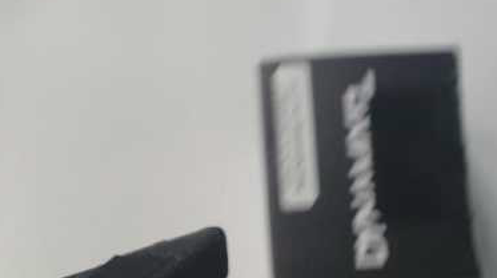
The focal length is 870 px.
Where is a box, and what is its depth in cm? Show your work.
Pixel: (364, 129)
Edge pixels: (268, 189), (466, 173)
Span in the image = sqrt((466 - 268)^2 + (189 - 173)^2) = 199 px
Physical span ≈ 4.6 cm
Distance from the camera = focal length * physical span / span in the image = 870 * 4.6 / 199 = 20.1 cm
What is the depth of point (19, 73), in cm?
26.7
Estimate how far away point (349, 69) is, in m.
0.205
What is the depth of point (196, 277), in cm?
14.1
